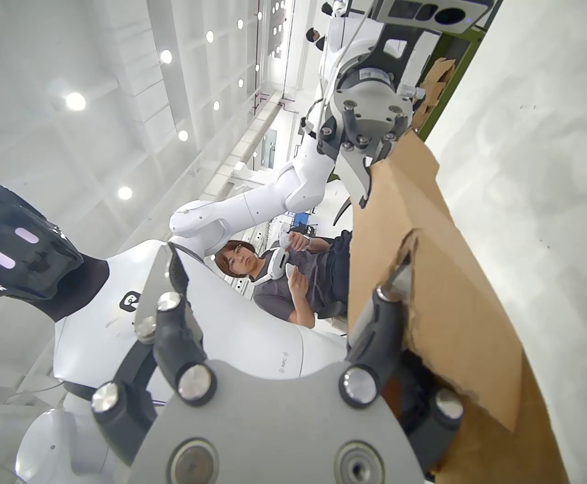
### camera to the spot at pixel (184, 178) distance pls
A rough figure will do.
207 inches.

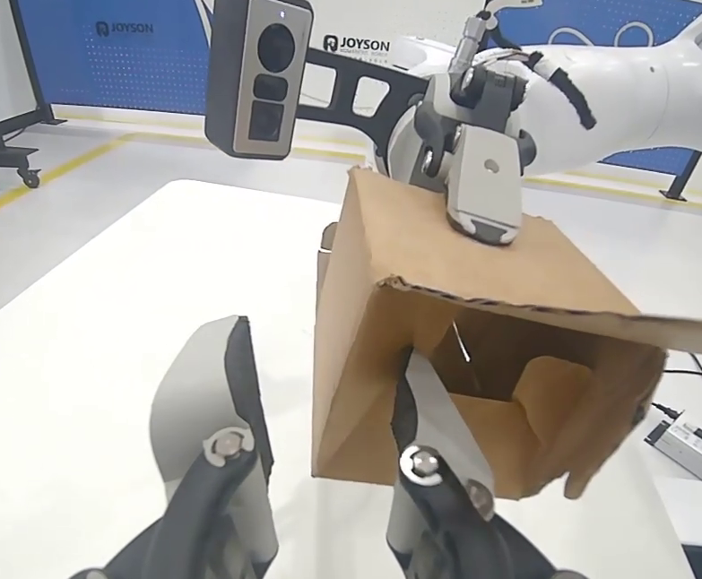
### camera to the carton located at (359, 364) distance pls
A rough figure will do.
5 inches.

